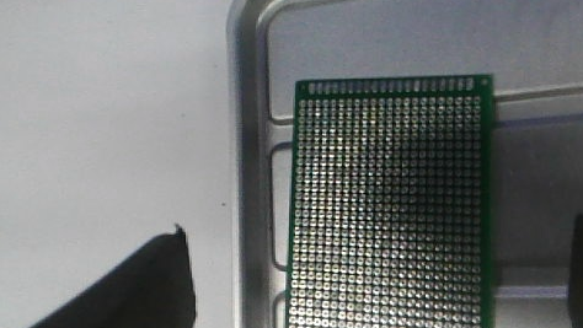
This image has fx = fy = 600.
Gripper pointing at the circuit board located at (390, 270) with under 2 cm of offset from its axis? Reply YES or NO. NO
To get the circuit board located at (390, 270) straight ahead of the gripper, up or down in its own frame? You'd move down.
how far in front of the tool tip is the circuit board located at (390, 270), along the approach Close to 48 mm.
